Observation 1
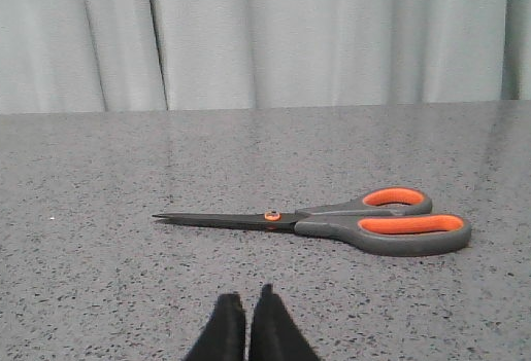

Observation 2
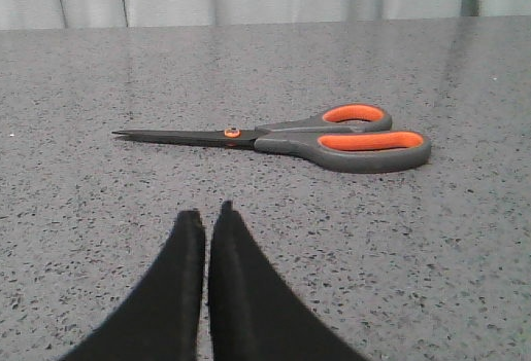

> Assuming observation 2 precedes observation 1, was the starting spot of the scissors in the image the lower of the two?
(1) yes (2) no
(2) no
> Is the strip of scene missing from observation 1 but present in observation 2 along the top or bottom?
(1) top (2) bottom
(2) bottom
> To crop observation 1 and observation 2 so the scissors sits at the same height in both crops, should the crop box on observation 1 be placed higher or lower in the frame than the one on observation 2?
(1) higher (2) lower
(2) lower
